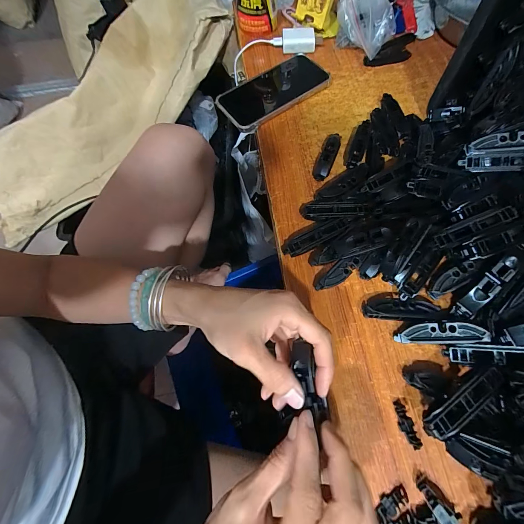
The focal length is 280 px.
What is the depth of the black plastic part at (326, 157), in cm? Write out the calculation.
Endpoints: (336, 133), (316, 181)
Real size ≈ 6.9 cm
Apparent size = √((336 - 316)² + (181 - 133)²) = 52 px
Distance from the camera = focal length × real size / apparent size = 280 × 6.9 / 52 = 37.2 cm
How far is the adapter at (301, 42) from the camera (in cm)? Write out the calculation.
Endpoints: (282, 40), (316, 40)
Real size ≈ 5.7 cm
Apparent size = 316 - 282 = 34 px
Distance from the camera = focal length × real size / apparent size = 280 × 5.7 / 34 = 46.9 cm
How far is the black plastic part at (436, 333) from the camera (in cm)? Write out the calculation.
Endpoints: (393, 337), (490, 332)
Real size ≈ 9.1 cm
Apparent size = √((490 - 393)² + (337 - 332)²) = 97 px
Distance from the camera = focal length × real size / apparent size = 280 × 9.1 / 97 = 26.3 cm
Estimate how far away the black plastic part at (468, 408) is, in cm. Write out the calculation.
Endpoints: (429, 435), (502, 373)
Real size ≈ 7.7 cm
Apparent size = √((502 - 429)² + (435 - 373)²) = 96 px
Distance from the camera = focal length × real size / apparent size = 280 × 7.7 / 96 = 22.5 cm
